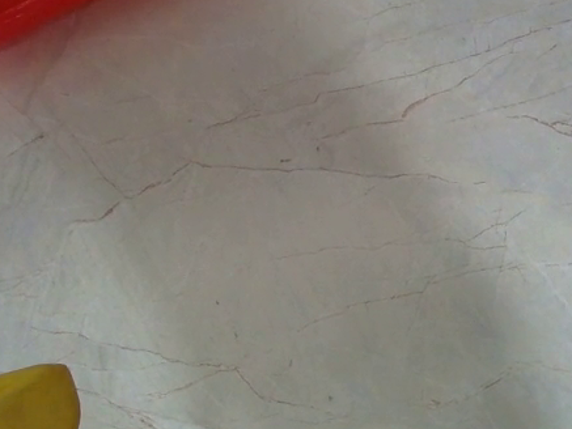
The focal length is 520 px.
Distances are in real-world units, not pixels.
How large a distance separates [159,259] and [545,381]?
0.513ft

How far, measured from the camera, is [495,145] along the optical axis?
176 mm

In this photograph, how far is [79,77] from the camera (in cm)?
24.4

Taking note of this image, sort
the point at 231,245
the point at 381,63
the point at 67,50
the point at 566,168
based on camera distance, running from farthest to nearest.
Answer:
1. the point at 67,50
2. the point at 231,245
3. the point at 381,63
4. the point at 566,168

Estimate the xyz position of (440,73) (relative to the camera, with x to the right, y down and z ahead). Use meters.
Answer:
(0.057, -0.052, 0.183)

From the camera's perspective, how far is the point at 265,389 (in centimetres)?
20.5

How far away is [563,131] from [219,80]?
5.31 inches

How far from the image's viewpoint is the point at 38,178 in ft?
0.822

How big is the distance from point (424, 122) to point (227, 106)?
0.082 m

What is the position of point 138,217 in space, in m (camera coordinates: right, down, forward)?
(-0.064, 0.001, 0.229)

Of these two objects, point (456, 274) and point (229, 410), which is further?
point (229, 410)

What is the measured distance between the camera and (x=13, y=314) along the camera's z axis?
0.253 m

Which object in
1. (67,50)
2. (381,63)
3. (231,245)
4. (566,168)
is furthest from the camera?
(67,50)

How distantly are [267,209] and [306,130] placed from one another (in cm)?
3.5

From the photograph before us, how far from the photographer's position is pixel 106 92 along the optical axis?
23.8 centimetres

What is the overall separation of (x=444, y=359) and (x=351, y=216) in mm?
61

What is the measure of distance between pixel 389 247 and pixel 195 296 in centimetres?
8.4

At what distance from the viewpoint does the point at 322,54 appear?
20.0 cm

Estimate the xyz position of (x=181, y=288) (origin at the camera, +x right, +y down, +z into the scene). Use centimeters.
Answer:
(-4.3, 3.1, 22.0)

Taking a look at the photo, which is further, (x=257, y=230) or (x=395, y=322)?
(x=257, y=230)

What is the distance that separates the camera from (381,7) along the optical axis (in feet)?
0.630

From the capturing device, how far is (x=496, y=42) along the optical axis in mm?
176

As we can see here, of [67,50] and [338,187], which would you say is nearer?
[338,187]
